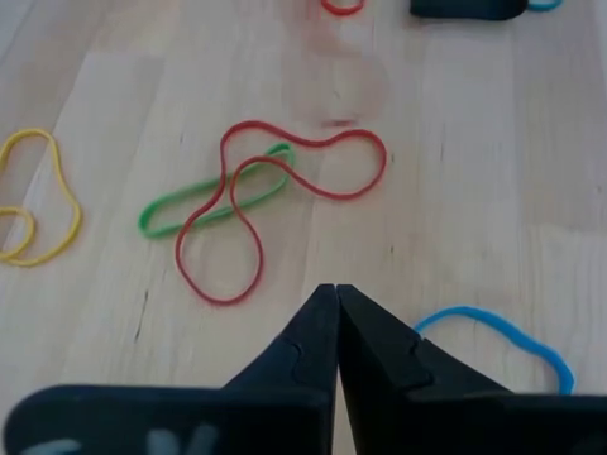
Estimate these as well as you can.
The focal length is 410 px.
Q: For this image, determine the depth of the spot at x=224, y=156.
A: 0.201 metres.
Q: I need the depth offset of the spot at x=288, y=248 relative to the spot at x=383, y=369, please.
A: Roughly 0.119 metres farther from the camera.
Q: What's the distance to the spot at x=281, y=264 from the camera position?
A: 0.180 metres or so.
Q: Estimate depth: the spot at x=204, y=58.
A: It's about 0.225 metres away.
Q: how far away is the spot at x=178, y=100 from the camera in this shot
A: It's roughly 0.213 metres from the lens.
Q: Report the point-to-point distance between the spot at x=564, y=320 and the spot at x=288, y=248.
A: approx 0.119 metres
